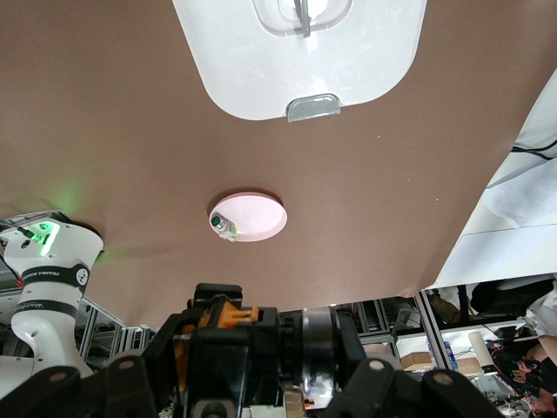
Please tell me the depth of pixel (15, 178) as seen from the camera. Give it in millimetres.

658 millimetres

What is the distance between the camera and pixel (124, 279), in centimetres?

101.6 centimetres

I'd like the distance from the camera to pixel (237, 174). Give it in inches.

27.7 inches

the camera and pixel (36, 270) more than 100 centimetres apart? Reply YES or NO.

NO

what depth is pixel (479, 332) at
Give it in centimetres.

190.9 centimetres

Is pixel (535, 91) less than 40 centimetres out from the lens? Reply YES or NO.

NO

